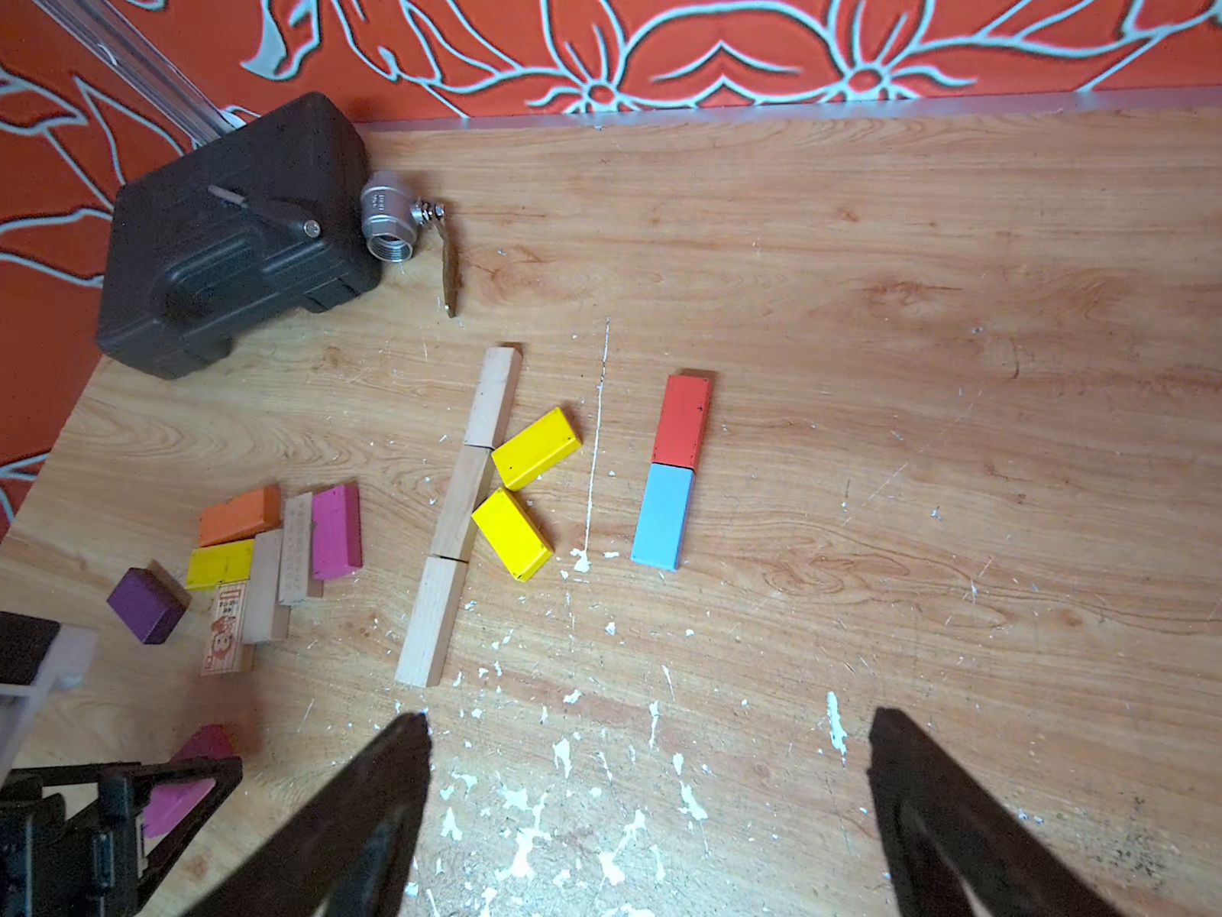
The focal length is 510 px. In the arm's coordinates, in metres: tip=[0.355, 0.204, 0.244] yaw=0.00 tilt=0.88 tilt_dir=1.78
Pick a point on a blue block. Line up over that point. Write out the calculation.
Blue block: pixel (663, 516)
Spot straight below the gripper: (745, 695)
Error right in the picture ≈ -0.045 m
Error up in the picture ≈ 0.097 m
Picture right, in the arm's axes = (cos(yaw), sin(yaw)) = (cos(0.00), sin(0.00)) = (1.000, 0.000)
Picture up, in the arm's axes = (-sin(yaw), cos(yaw)) = (0.000, 1.000)
Move = error right × picture right + error up × picture up = -0.045 × (1.000, 0.000) + 0.097 × (0.000, 1.000) = (-0.045, 0.097) m
Goal = tip + move = (0.355, 0.204) + (-0.045, 0.097) = (0.310, 0.301) m
Distance to move = √((-0.045)² + 0.097²) = 0.107 m
Lined up already (within 0.02 m)? 0.107 ≥ 0.02, so no
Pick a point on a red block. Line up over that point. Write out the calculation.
Red block: pixel (682, 419)
Spot straight below the gripper: (745, 695)
Error right in the picture ≈ -0.031 m
Error up in the picture ≈ 0.160 m
Picture right, in the arm's axes = (cos(yaw), sin(yaw)) = (cos(0.00), sin(0.00)) = (1.000, 0.000)
Picture up, in the arm's axes = (-sin(yaw), cos(yaw)) = (0.000, 1.000)
Move = error right × picture right + error up × picture up = -0.031 × (1.000, 0.000) + 0.160 × (0.000, 1.000) = (-0.031, 0.160) m
Goal = tip + move = (0.355, 0.204) + (-0.031, 0.160) = (0.324, 0.364) m
Distance to move = √((-0.031)² + 0.160²) = 0.163 m
Lined up already (within 0.02 m)? 0.163 ≥ 0.02, so no
